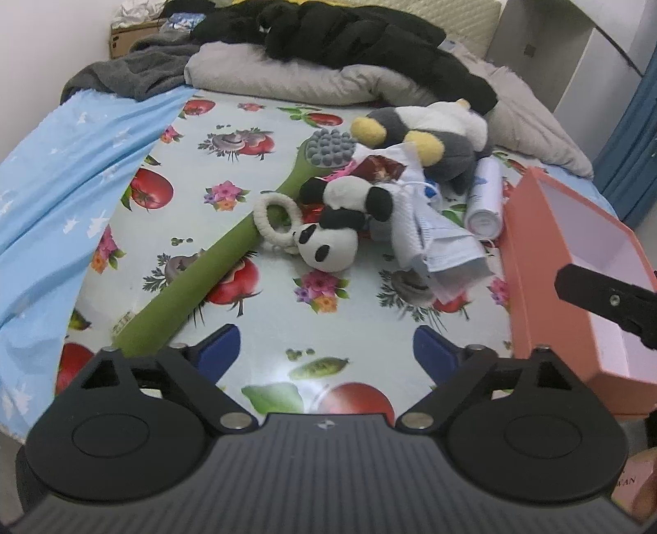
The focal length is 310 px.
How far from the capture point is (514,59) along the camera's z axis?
1.53 metres

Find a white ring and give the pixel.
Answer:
[273, 216]

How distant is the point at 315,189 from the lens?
0.32m

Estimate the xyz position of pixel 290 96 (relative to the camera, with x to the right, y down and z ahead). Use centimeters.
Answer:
(-7.7, -33.8, 57.9)

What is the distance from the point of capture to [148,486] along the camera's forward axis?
35 millimetres

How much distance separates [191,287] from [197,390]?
0.22m

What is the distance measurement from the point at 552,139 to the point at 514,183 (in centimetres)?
38.1

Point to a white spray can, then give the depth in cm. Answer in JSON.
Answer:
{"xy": [486, 196], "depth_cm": 41.5}

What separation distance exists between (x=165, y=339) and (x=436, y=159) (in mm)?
387

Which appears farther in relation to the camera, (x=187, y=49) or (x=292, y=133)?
(x=187, y=49)

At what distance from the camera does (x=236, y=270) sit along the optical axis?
0.31 meters

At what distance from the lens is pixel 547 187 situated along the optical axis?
0.39 metres

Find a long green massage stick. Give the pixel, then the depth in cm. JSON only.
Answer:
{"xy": [213, 271], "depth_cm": 28.5}

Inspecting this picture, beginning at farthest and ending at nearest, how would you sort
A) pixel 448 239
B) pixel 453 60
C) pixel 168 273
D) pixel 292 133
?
pixel 453 60 → pixel 292 133 → pixel 448 239 → pixel 168 273

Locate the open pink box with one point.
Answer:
[576, 258]

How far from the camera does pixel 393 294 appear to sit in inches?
13.19

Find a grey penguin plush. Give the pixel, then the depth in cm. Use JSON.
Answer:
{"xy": [431, 131], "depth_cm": 40.8}

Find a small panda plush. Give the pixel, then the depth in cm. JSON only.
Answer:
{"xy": [334, 224], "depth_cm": 29.9}

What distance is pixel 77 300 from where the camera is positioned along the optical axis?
0.652 ft

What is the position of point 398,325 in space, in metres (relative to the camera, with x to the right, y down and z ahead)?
(0.074, 0.071, 0.310)

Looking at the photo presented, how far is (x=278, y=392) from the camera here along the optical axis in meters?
0.24

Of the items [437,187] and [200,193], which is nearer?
[200,193]

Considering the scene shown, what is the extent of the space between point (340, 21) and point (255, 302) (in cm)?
68.9
